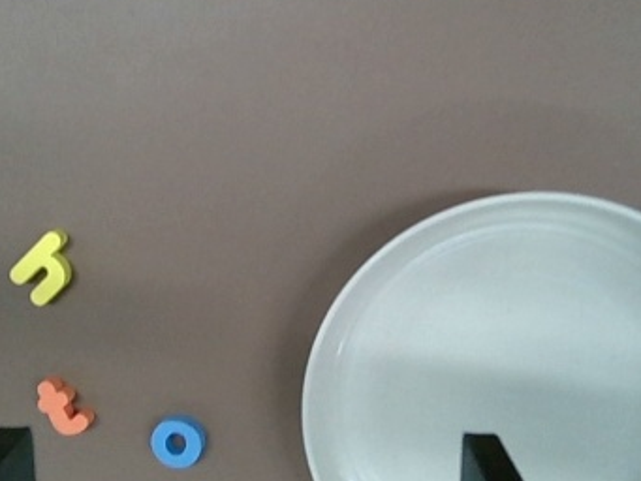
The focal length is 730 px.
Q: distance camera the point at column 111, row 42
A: 33.0 cm from the camera.
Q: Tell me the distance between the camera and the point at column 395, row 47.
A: It's about 31.8 cm away.
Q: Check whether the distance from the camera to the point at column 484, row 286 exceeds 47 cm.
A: No
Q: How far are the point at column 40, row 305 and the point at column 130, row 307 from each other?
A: Roughly 4.7 cm in a straight line.
